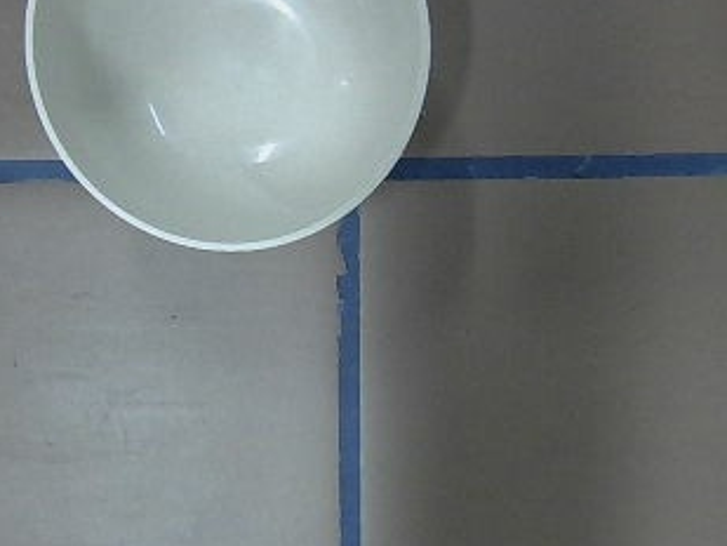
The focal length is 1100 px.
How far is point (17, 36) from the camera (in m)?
0.48
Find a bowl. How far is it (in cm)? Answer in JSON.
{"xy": [229, 27], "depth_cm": 47.3}
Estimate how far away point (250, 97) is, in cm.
48.0
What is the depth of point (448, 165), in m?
0.49
